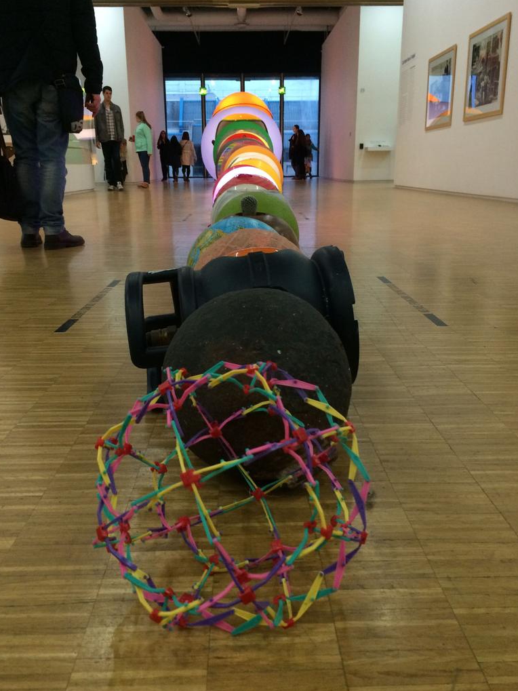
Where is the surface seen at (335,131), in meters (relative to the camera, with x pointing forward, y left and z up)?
(16.58, -2.08, 5.85)

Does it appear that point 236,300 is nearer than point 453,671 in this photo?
No

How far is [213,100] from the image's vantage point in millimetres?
18235

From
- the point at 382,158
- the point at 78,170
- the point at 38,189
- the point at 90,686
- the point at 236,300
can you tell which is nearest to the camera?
the point at 90,686

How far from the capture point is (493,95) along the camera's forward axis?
743 cm

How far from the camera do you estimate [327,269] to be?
1327mm

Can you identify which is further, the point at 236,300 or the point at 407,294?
the point at 407,294

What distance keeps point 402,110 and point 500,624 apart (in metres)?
11.9

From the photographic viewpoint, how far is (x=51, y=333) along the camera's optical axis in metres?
2.04

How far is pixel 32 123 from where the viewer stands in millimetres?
3563

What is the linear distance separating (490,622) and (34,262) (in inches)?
121

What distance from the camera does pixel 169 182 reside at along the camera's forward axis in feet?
47.6

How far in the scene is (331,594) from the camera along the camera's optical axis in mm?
824

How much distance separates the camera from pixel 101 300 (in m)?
2.46

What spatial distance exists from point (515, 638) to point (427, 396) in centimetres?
78

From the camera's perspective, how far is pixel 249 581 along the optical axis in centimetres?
80

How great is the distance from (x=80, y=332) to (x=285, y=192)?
25.2 feet

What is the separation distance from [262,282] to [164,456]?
0.41 metres

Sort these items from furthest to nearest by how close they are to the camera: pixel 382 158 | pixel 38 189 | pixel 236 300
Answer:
pixel 382 158, pixel 38 189, pixel 236 300

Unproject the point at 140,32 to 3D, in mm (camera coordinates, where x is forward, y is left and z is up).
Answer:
(14149, 2779, 7297)

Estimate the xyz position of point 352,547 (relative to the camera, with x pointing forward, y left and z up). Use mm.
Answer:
(919, -142, -306)

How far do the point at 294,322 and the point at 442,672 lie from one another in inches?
22.8
